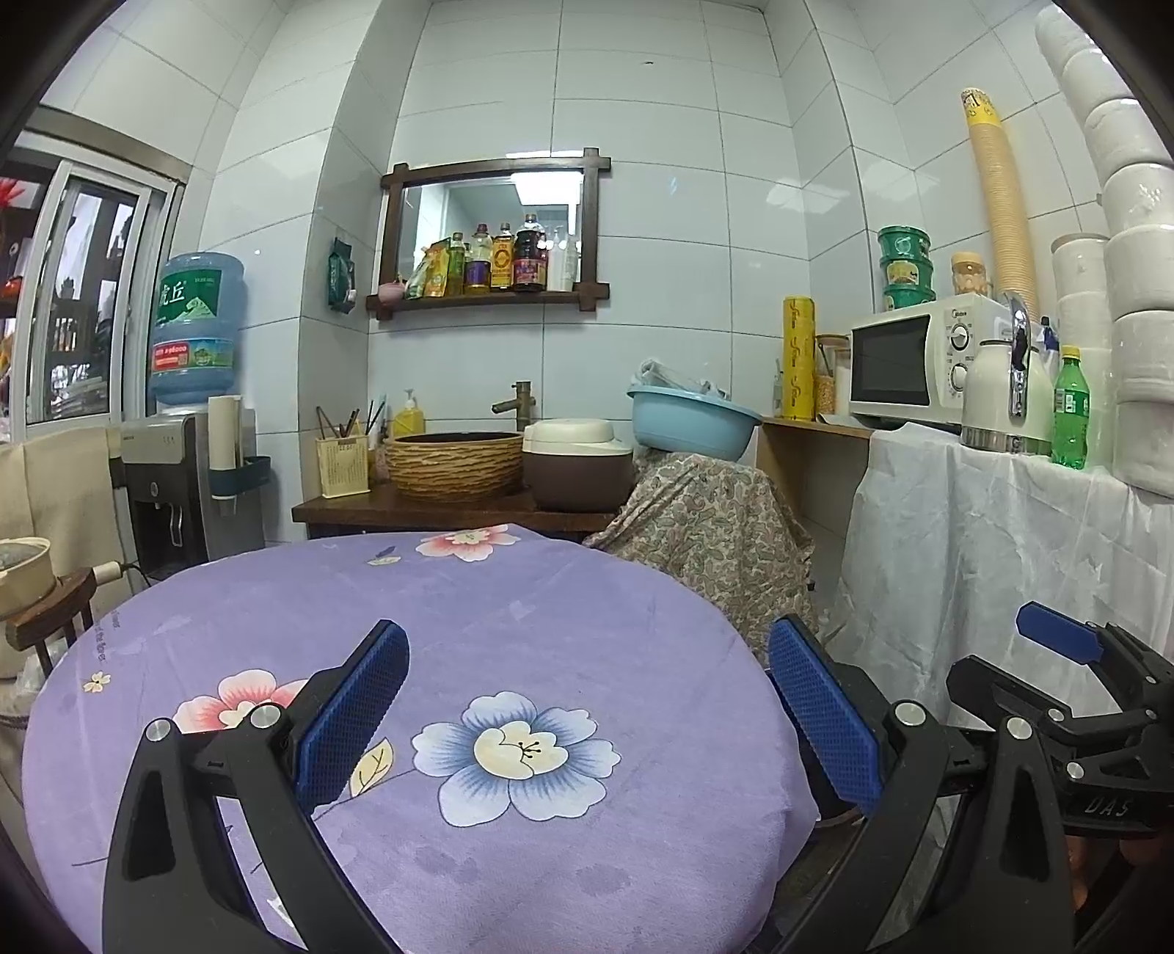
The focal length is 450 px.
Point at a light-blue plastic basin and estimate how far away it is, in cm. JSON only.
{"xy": [670, 419], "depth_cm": 100.9}
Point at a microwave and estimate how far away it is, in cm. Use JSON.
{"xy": [910, 356], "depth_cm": 71.8}
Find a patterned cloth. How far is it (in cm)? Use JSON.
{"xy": [706, 521], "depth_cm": 94.1}
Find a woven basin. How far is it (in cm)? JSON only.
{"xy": [430, 465], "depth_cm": 95.8}
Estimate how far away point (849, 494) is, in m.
1.127
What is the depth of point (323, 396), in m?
1.063
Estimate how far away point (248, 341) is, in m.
0.907
